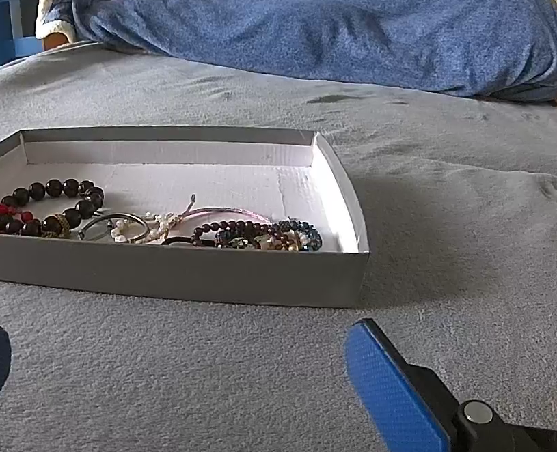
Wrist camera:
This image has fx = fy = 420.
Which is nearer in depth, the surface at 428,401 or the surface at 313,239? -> The surface at 428,401.
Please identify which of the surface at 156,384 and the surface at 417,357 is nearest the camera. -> The surface at 156,384.
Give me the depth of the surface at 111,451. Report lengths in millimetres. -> 139 mm.
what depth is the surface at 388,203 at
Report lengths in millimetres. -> 352 mm.
